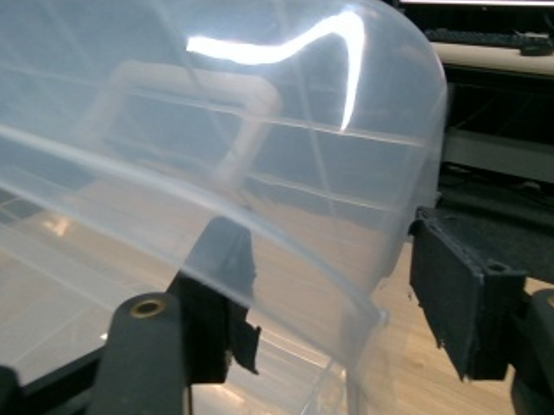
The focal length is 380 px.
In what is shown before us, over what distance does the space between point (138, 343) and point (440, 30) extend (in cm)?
158.6

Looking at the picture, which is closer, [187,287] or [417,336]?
[187,287]

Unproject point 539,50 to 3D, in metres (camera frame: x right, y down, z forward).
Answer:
(0.758, -0.456, 1.055)

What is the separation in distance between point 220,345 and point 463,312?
47 millimetres

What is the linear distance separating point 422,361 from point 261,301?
0.33 meters

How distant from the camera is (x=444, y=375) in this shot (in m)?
0.33

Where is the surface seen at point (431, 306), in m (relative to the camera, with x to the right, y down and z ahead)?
(0.036, 0.023, 0.086)

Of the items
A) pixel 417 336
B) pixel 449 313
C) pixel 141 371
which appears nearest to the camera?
pixel 141 371

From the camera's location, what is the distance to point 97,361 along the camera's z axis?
0.06m

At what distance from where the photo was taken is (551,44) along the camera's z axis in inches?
43.20

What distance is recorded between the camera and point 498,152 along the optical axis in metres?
1.47

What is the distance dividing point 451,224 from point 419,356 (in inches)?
12.18

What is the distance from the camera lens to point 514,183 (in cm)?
186.3

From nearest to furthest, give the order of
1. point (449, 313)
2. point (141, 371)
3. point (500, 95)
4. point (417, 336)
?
point (141, 371), point (449, 313), point (417, 336), point (500, 95)

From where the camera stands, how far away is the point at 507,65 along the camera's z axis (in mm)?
959

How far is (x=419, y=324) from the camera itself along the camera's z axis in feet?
1.25

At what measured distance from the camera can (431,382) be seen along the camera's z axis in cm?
32.6

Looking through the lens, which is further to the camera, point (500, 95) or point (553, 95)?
point (500, 95)

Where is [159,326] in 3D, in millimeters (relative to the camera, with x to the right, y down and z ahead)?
(-19, 20, 64)

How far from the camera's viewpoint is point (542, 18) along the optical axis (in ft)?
4.13

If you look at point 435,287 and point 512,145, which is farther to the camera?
point 512,145

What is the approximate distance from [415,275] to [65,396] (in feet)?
0.25
